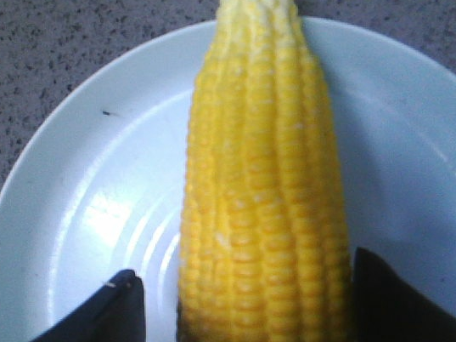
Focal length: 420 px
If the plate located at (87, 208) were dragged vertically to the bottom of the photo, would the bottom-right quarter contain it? no
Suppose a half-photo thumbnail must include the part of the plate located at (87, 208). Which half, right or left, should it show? left
